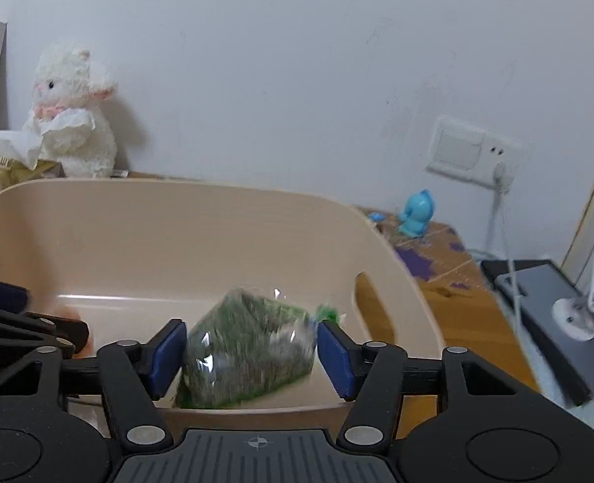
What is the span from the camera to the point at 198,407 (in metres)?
0.111

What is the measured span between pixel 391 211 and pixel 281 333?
51.6 centimetres

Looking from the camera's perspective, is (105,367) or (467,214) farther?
(467,214)

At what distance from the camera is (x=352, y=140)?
1.818ft

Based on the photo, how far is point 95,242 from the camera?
284 millimetres

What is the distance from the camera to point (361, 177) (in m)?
0.584

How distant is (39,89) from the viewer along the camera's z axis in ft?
1.328

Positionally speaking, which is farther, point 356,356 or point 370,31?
point 370,31

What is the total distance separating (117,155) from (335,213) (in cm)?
45.6

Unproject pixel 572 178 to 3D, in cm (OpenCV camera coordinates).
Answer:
(53.4, -11.9, 55.6)

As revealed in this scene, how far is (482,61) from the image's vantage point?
476 mm

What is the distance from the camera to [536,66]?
467 millimetres

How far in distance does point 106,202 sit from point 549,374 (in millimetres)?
576

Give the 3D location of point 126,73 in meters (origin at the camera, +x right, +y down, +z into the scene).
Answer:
(-0.268, -0.272, 0.502)

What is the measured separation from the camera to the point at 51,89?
1.333 feet

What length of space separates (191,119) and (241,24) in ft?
0.559

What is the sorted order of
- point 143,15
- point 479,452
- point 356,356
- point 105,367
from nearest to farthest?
point 479,452 → point 105,367 → point 356,356 → point 143,15

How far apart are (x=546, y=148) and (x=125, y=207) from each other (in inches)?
25.93

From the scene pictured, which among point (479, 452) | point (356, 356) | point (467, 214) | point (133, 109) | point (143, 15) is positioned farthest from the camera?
point (467, 214)

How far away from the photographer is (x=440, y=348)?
16.2 cm

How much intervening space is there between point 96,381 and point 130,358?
0.014m

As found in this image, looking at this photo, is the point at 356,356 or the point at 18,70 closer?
the point at 356,356

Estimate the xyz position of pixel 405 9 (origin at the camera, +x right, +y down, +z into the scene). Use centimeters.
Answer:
(16.8, -33.7, 44.8)
